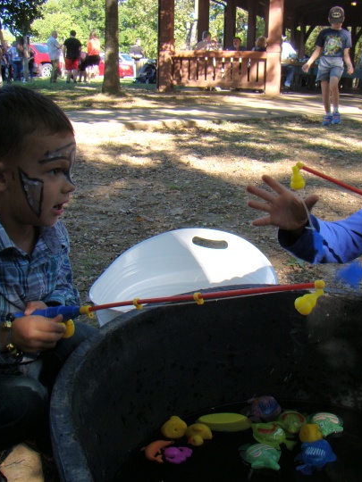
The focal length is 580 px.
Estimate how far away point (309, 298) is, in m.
1.457
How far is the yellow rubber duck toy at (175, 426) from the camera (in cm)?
177.9
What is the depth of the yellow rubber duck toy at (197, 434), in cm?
178.0
